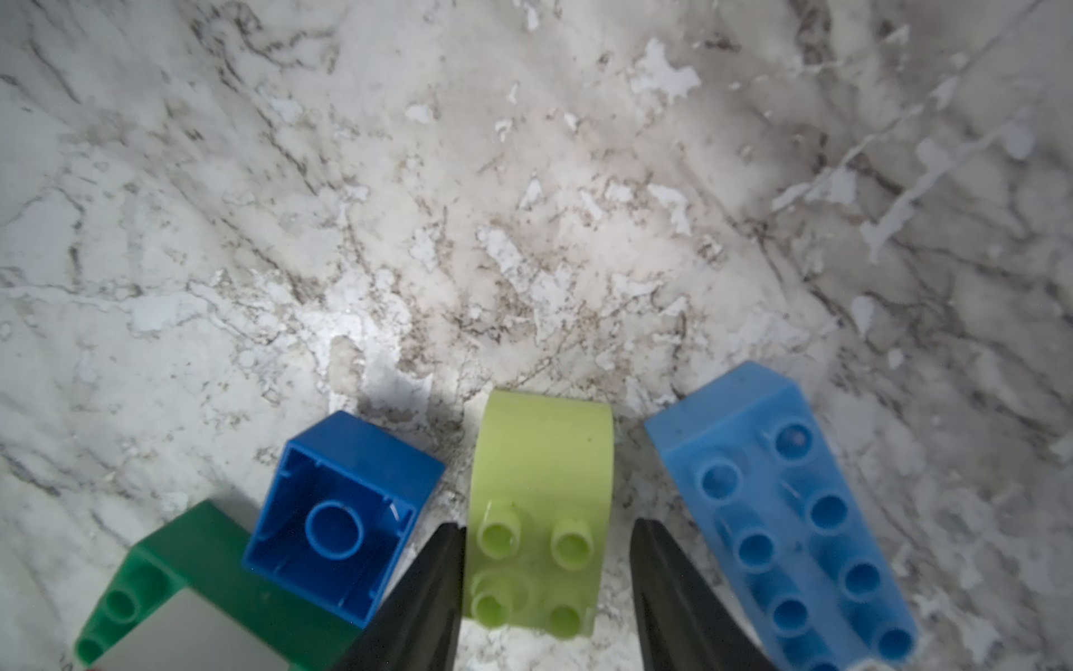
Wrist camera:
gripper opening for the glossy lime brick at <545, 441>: 31 mm
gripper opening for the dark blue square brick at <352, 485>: 33 mm
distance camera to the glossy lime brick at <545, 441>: 87 mm
